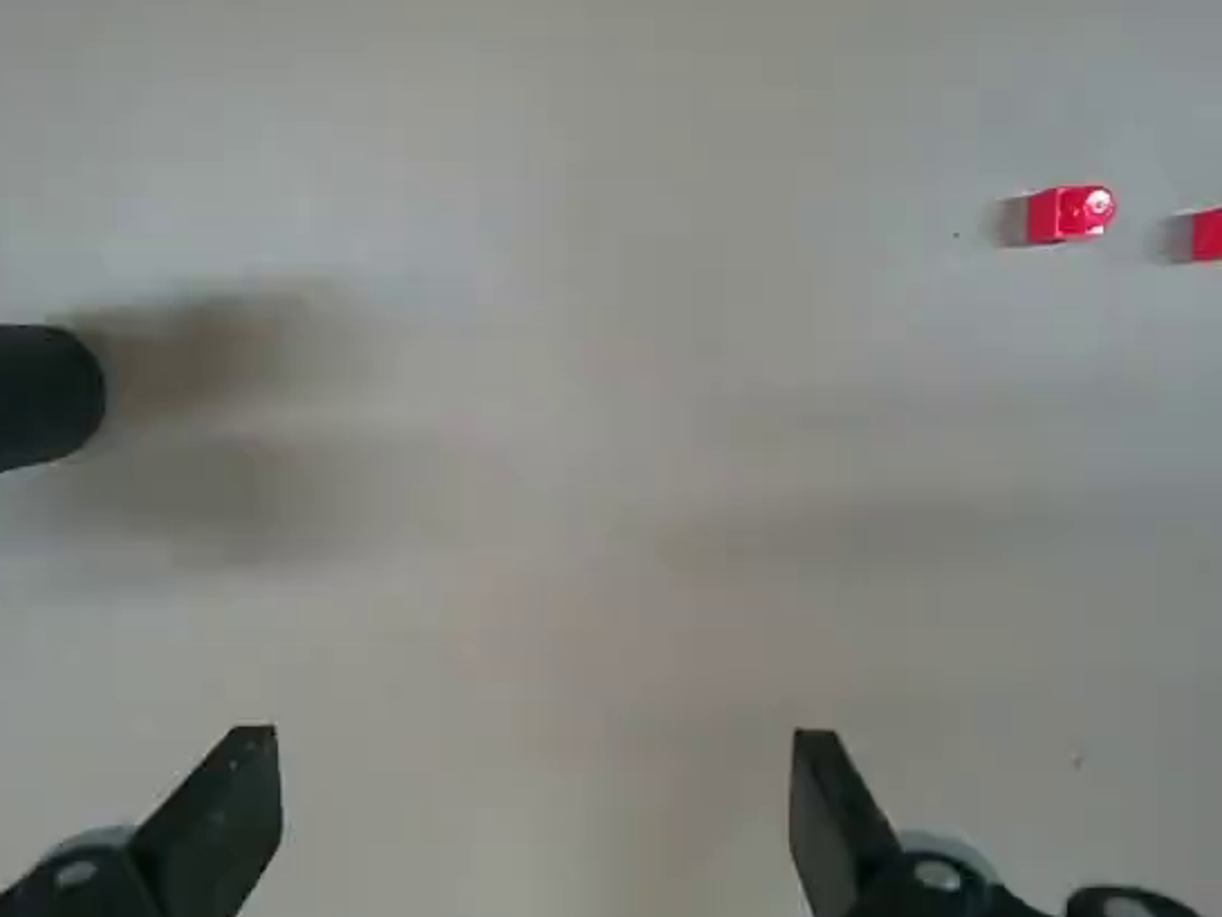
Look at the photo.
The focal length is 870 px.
Does the small red plastic block seen at [1063, 214] fit in 0.06 m of space side to side?
Answer: Yes
Checking: how far is the small red plastic block seen at [1063, 214] from my camera right now? Round it. Answer in a sentence.
Answer: The scene depth at the small red plastic block seen at [1063, 214] is 0.55 m.
